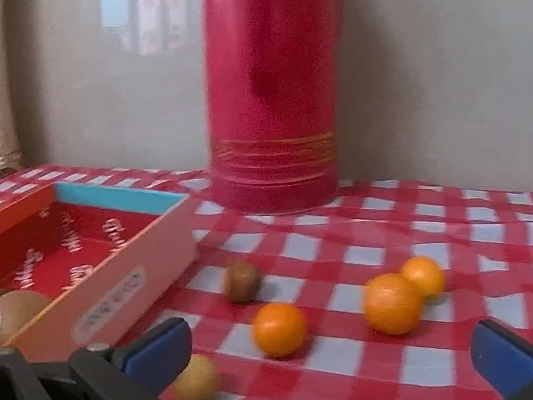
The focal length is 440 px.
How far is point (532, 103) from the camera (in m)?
0.48
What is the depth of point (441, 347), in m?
0.25
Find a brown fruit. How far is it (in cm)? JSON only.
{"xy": [242, 281], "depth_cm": 28.6}
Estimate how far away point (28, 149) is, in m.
0.66
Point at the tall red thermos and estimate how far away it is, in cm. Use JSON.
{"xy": [274, 59], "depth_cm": 36.8}
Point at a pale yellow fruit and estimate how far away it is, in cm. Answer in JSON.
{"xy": [197, 380], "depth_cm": 20.0}
